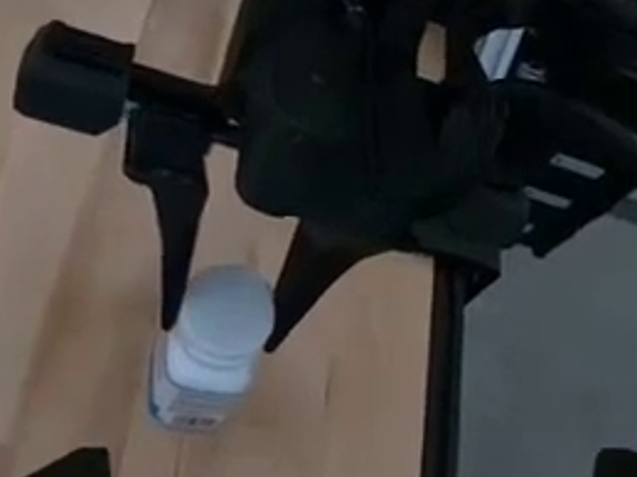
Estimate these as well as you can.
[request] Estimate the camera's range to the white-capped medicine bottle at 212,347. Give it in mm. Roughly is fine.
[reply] about 313 millimetres
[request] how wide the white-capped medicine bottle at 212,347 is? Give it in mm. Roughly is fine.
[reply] about 36 millimetres
